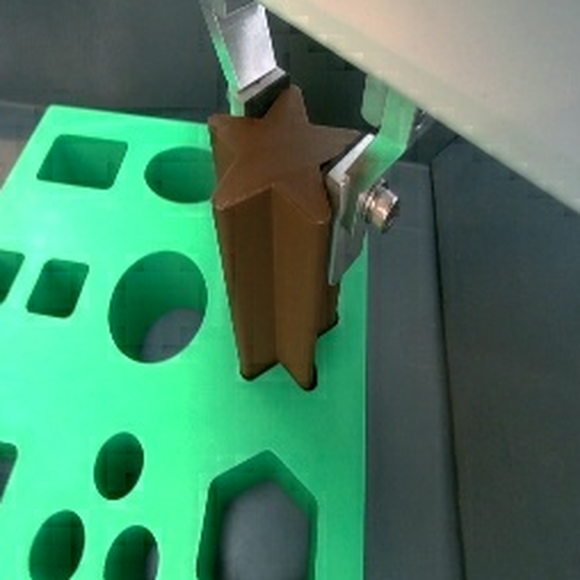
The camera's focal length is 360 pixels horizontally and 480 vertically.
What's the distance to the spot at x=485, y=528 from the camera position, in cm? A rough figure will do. The depth is 19cm.
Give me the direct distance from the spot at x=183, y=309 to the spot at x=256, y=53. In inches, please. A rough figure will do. The distance is about 6in.
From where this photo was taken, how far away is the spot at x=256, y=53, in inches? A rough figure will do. Roughly 6in from the viewpoint.
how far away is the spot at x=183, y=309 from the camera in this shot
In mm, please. Roughly 242mm.
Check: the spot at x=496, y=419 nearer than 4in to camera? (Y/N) N
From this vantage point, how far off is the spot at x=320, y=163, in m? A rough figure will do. Close to 0.12m.
